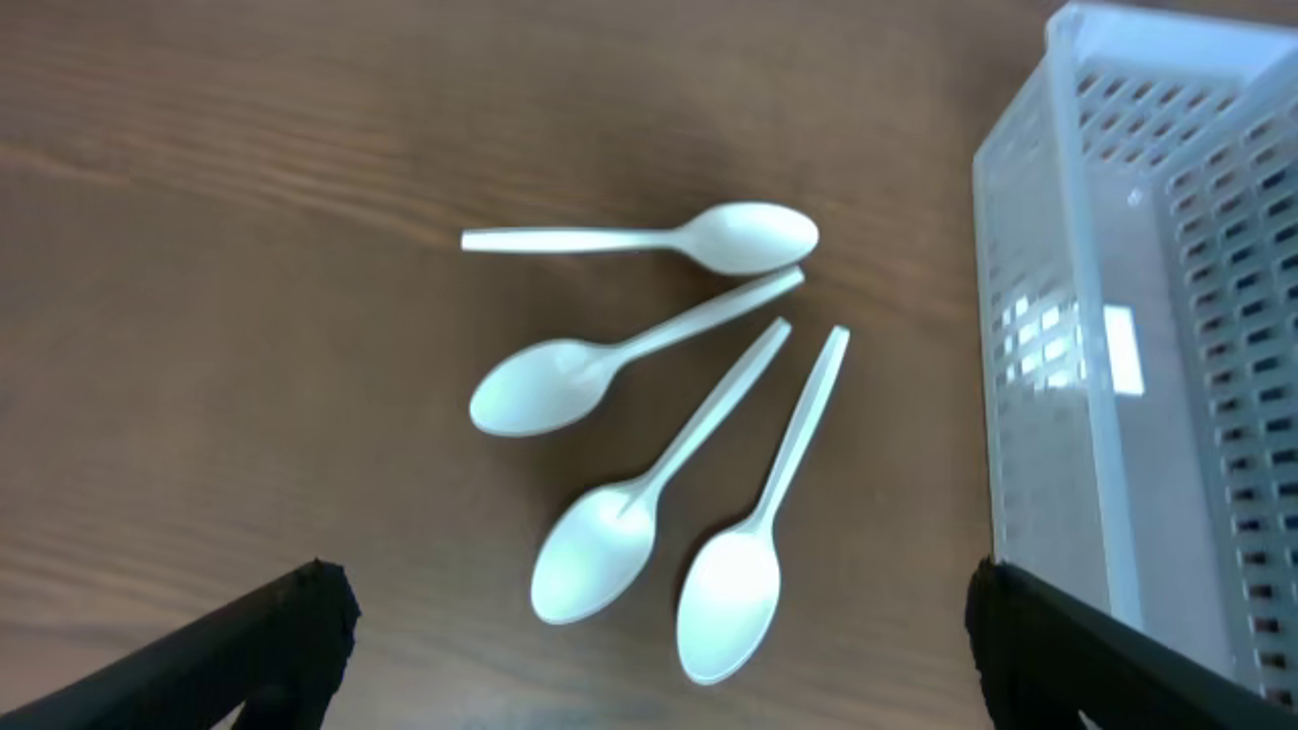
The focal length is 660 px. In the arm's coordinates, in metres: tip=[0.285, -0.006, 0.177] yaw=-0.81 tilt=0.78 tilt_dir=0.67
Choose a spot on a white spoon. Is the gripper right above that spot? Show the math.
White spoon: pixel (745, 236)
Spot straight below the gripper: (611, 591)
Offset right in the image ~ 0.060 m
Offset up in the image ~ 0.163 m
Image right, in the arm's axes = (cos(yaw), sin(yaw)) = (cos(-0.81), sin(-0.81)) = (0.689, -0.724)
Image up, in the arm's axes = (-sin(yaw), cos(yaw)) = (0.724, 0.689)
Move = offset right * image right + offset up * image up = 0.060 * (0.689, -0.724) + 0.163 * (0.724, 0.689) = (0.159, 0.069) m
Target = tip + move = (0.285, -0.006) + (0.159, 0.069) = (0.444, 0.063) m
Distance to move = sqrt(0.159**2 + 0.069**2) = 0.173 m
Lined up (within 0.02 m)? 0.173 >= 0.02, so no
